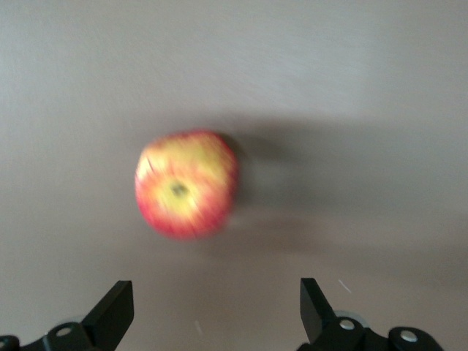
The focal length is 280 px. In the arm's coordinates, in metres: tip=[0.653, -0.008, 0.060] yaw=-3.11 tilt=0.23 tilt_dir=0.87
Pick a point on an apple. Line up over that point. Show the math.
Apple: pixel (186, 185)
Spot straight below the gripper: (236, 233)
Offset right in the picture ≈ -0.018 m
Offset up in the picture ≈ 0.058 m
Picture right, in the arm's axes = (cos(yaw), sin(yaw)) = (cos(-3.11), sin(-3.11)) = (-1.000, -0.032)
Picture up, in the arm's axes = (-sin(yaw), cos(yaw)) = (0.032, -1.000)
Move = offset right * picture right + offset up * picture up = -0.018 * (-1.000, -0.032) + 0.058 * (0.032, -1.000) = (0.020, -0.057) m
Target = tip + move = (0.653, -0.008) + (0.020, -0.057) = (0.673, -0.065) m
Length of the move = sqrt(0.020^2 + (-0.057)^2) = 0.060 m
Lined up to begin with (within 0.02 m)? 0.060 >= 0.02, so no
